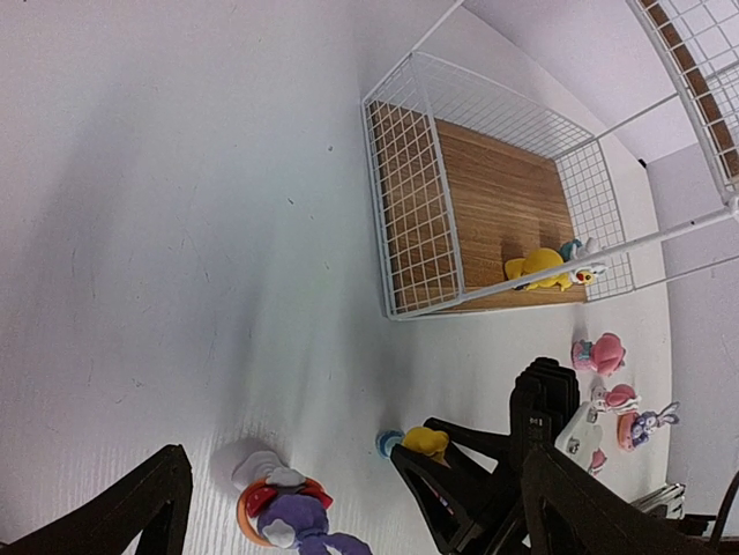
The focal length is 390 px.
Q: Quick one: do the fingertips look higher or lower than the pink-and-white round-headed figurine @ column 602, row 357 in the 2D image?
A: Lower.
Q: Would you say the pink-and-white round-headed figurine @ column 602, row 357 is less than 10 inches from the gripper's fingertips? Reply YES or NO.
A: NO.
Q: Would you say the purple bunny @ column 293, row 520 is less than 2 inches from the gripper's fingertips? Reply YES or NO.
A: NO.
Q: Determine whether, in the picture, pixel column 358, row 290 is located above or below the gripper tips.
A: Above.
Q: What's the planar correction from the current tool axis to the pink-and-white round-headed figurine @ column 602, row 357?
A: Right by 10.8 inches and down by 6.4 inches.
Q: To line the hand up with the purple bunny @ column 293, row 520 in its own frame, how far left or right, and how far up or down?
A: Left by 1.2 inches and down by 3.5 inches.
